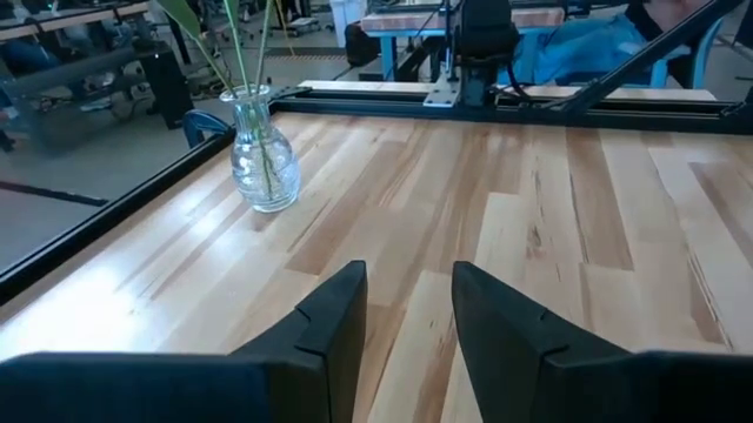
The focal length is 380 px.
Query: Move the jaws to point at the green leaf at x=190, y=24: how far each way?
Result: Left by 0.169 m; up by 0.098 m
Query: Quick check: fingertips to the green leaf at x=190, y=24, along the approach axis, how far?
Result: 0.254 m
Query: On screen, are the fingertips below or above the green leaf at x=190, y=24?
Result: Below
